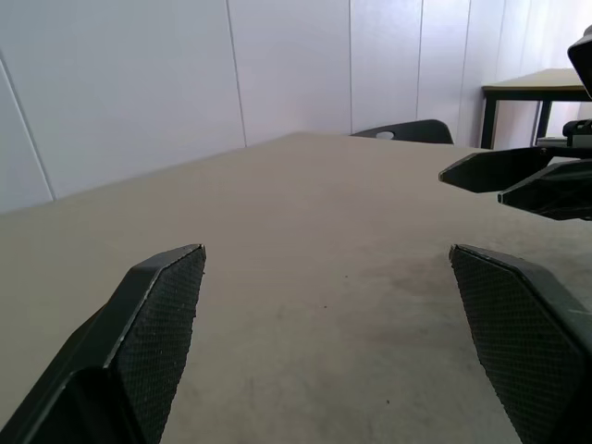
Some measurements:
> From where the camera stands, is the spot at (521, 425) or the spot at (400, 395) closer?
spot at (521, 425)
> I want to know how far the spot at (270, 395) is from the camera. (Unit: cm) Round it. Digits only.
19
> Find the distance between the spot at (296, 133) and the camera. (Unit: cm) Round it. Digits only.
92
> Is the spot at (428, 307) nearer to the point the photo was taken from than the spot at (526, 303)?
No
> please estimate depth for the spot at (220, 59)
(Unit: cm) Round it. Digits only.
74
